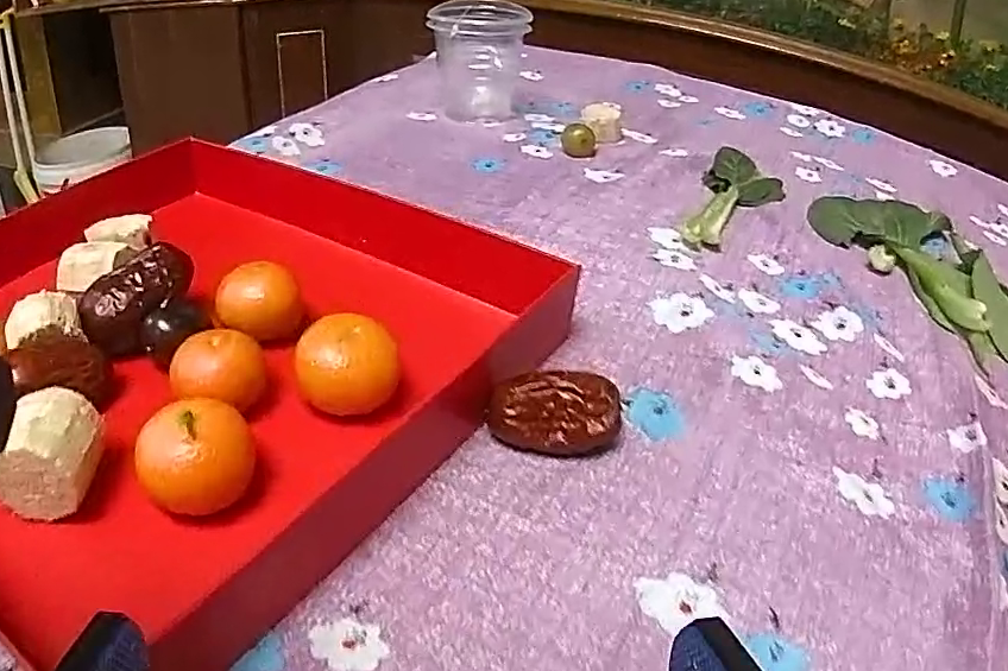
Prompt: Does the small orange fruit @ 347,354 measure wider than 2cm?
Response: yes

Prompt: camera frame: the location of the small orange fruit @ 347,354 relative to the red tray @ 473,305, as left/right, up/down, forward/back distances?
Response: 4.8cm left, 2.7cm down and 7.0cm back

